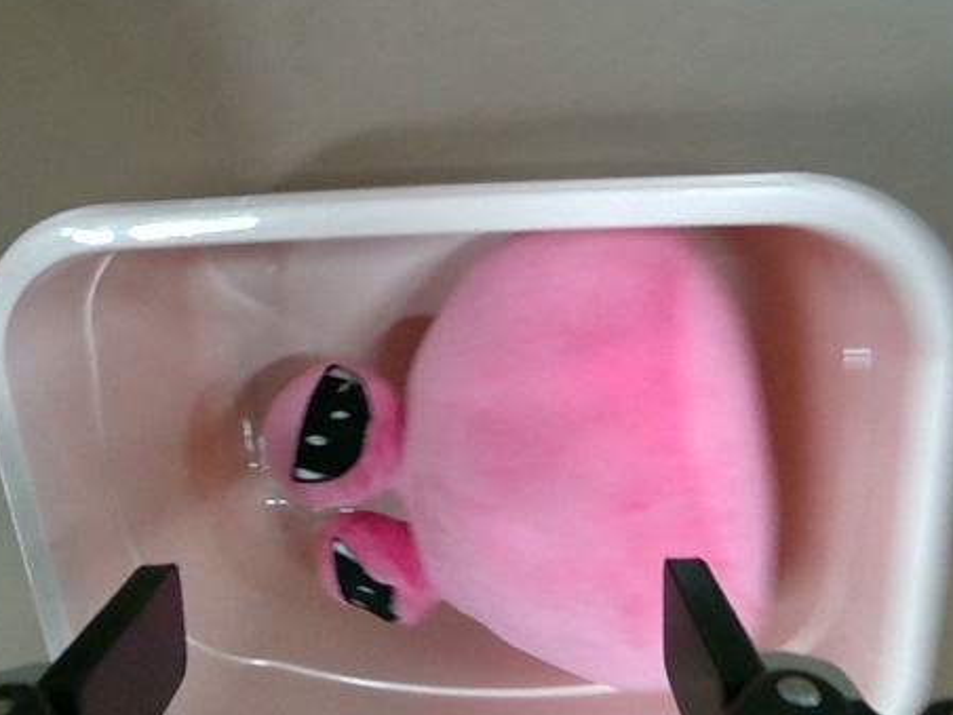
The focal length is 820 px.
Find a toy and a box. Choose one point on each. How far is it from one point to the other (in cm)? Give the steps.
Toy: pixel (570, 443), depth ≈ 28.6 cm
Box: pixel (140, 330), depth ≈ 36.1 cm
Offset across the image ≈ 18.6 cm
Depth offset = 36.1 − 28.6 = 7.5 cm
Total distance = √(offset across the image² + depth offset²) = √(18.6² + 7.5²) = 20.1 cm
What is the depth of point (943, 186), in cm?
36.8
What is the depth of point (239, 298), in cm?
40.8
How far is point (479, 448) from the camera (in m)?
0.297
